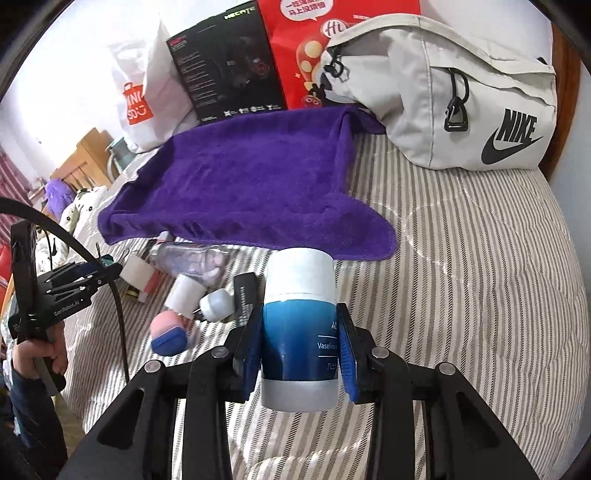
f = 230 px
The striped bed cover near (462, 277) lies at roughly 6.1 inches from the camera.
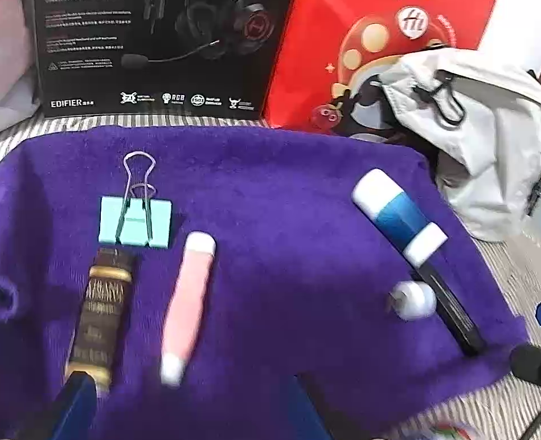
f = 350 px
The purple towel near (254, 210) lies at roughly 9.6 inches from the camera.
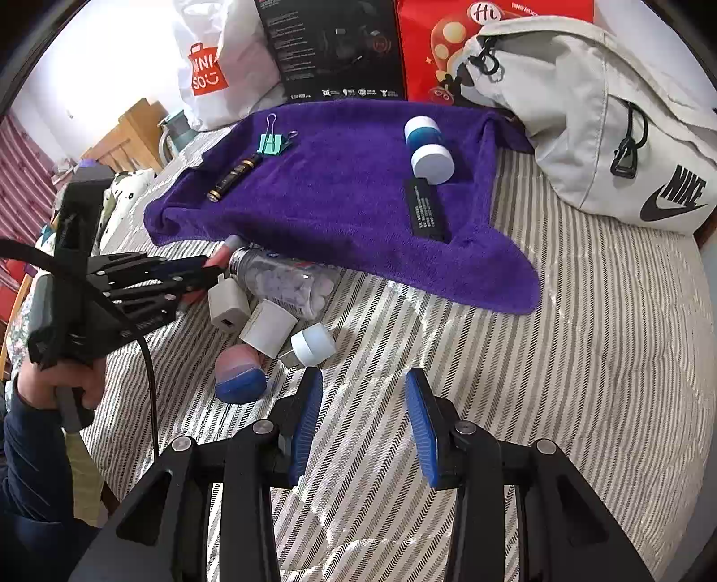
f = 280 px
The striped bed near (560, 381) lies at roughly 5.6 inches from the camera.
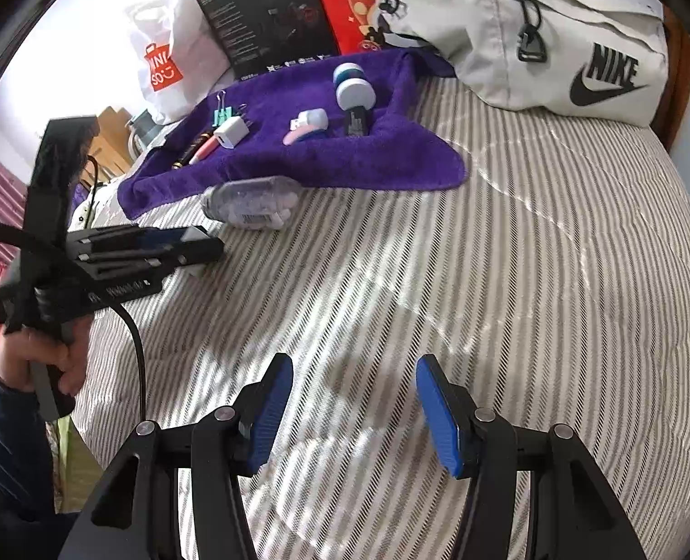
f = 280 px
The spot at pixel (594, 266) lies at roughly 4.8 inches from the camera.
